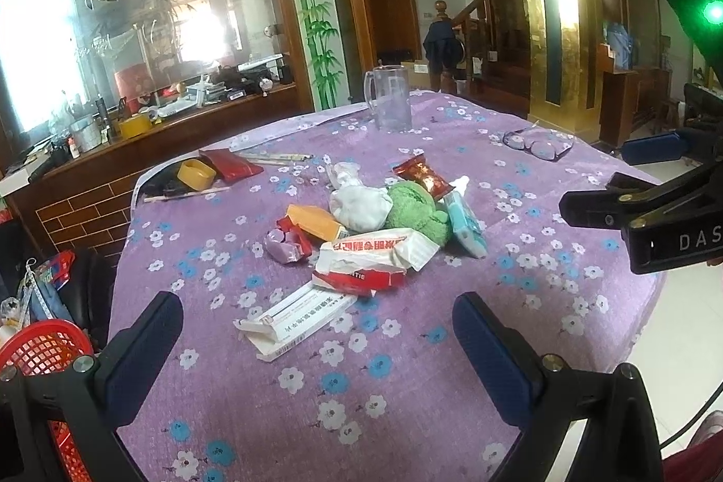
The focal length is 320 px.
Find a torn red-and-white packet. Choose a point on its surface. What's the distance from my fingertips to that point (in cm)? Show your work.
Where the fingertips would meet: at (318, 284), depth ~ 13.1 cm
Torn red-and-white packet: at (368, 263), depth ~ 29.8 cm
Ahead = object depth - fingertip depth = 29.8 - 13.1 = 16.7 cm
Right of the fingertips ~ 4.7 cm
Down from the fingertips ~ 2.4 cm
Total distance = sqrt(ahead**2 + right**2 + down**2) = sqrt(16.7**2 + 4.7**2 + 2.4**2) = 17.5 cm
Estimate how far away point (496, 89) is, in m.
2.634
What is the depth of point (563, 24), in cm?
130.1
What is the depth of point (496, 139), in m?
0.598
